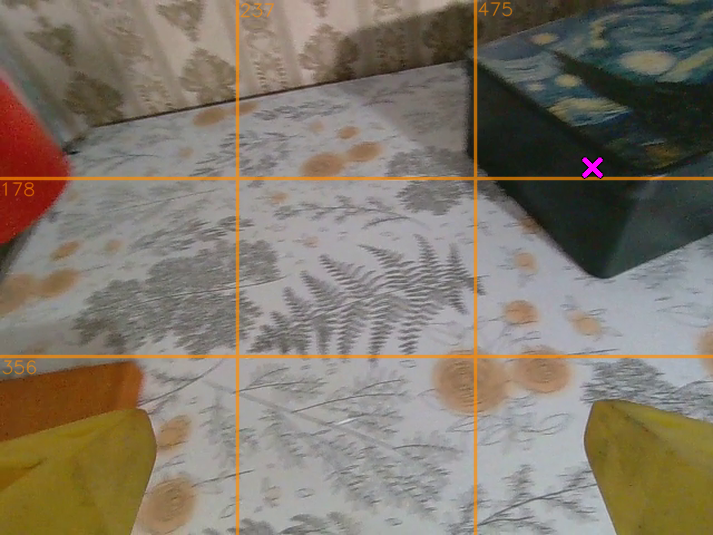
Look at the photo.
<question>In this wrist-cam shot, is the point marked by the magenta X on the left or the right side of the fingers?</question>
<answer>right</answer>
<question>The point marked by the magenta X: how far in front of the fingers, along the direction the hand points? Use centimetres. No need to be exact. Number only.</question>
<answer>17</answer>
